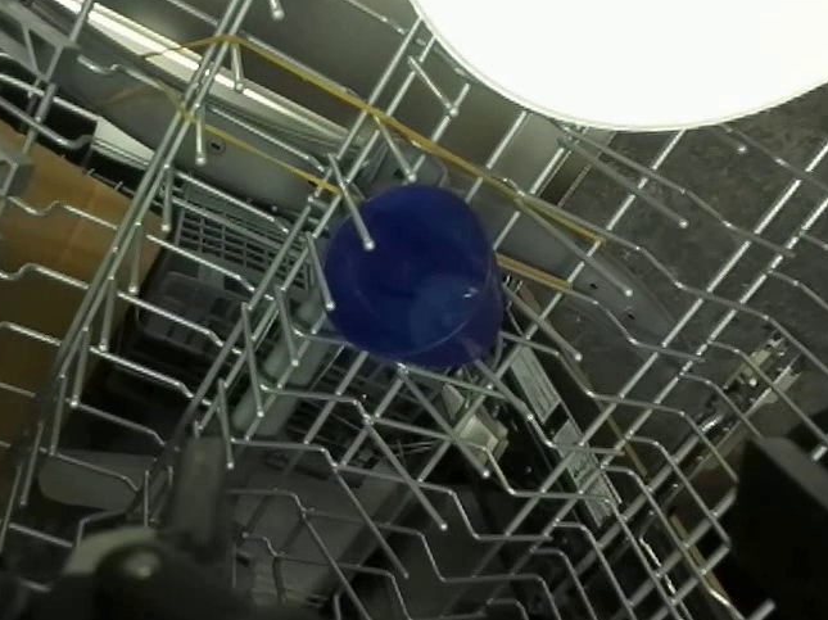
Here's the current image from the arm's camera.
### Would it be wrong to say the part of the dishwasher rack at (792, 276) is in the right half of the picture?
No

### Pulling the white plate at (650, 9) toward the side edge of the photo it's closest to: right or left?
Right

